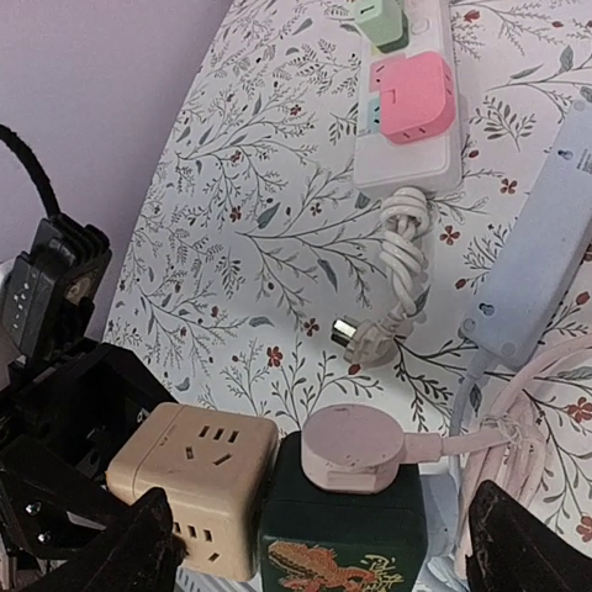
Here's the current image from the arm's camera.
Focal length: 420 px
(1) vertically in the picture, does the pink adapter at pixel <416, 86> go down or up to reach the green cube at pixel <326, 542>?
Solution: Down
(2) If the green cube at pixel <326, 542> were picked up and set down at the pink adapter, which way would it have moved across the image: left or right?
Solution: Right
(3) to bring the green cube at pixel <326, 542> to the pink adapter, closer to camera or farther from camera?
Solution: Farther
